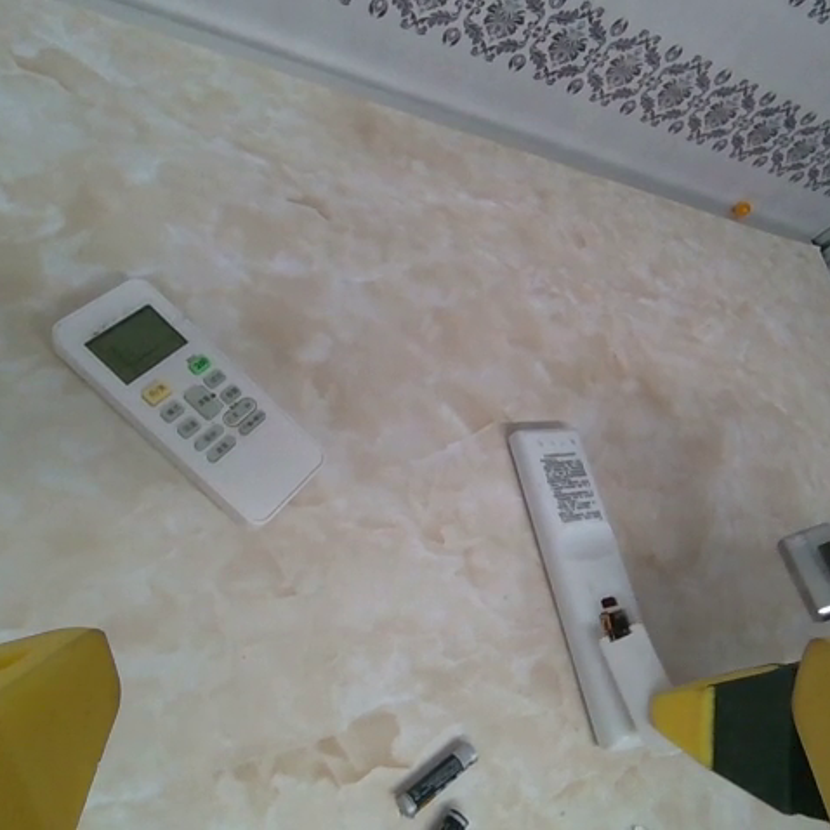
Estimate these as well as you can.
(1) If you extend the line from the white remote control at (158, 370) through the grey-capped battery at (421, 794) beyond the grey-capped battery at (421, 794), does it keep heading right or left horizontally?
Solution: right
(2) To reach the white remote control starting at the grey-capped battery at (421, 794), which would be the wrong way to move in the image, right or left?
Solution: right
(3) If the photo is revealed on screen with an upward wipe, which of the white remote control or the grey-capped battery at (421, 794) shows up first?
Solution: the grey-capped battery
